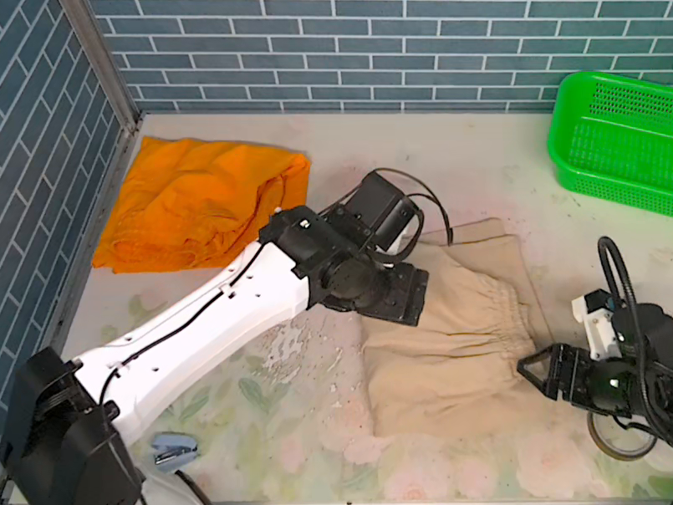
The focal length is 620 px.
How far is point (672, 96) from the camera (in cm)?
117.6
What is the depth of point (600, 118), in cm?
122.8
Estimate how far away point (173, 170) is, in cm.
111.3
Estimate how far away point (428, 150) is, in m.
1.196
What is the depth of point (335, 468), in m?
0.824
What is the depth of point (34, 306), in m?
0.972
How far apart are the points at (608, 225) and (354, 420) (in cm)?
54.5
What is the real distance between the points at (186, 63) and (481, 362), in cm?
78.8
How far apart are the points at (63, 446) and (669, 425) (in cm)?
53.7
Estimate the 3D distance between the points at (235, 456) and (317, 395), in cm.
13.2
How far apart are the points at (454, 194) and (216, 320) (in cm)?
68.9
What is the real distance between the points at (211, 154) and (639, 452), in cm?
84.3
